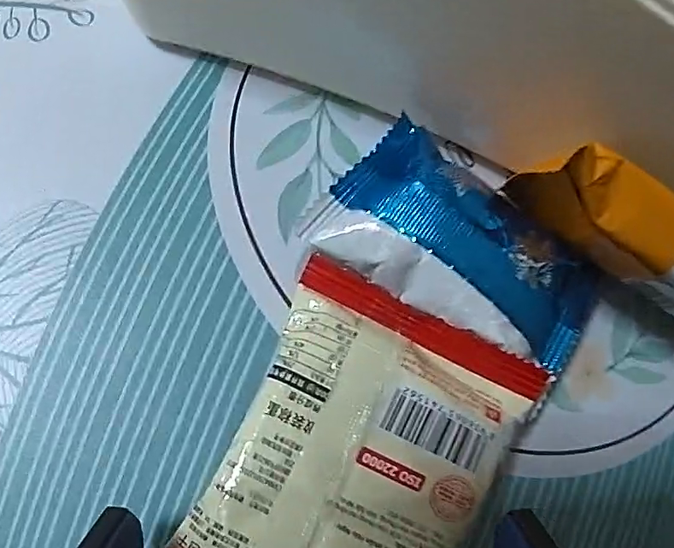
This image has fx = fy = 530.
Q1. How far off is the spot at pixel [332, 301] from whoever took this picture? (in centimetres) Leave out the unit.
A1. 12.9

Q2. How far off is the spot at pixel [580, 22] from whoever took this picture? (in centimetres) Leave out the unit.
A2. 9.5

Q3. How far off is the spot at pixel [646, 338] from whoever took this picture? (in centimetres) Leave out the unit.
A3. 15.3

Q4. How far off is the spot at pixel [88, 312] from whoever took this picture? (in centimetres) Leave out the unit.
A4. 13.1

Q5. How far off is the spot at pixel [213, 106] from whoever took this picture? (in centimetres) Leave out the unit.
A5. 15.8

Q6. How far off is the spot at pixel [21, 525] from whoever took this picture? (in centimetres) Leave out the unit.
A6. 10.9

